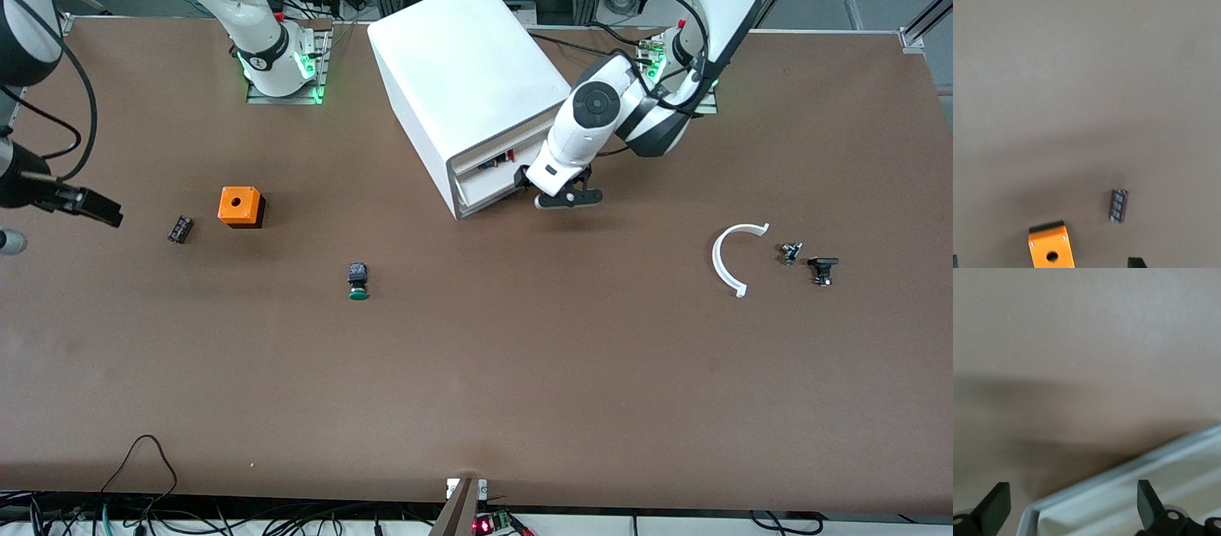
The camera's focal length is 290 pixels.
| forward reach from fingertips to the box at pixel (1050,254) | 36 cm |
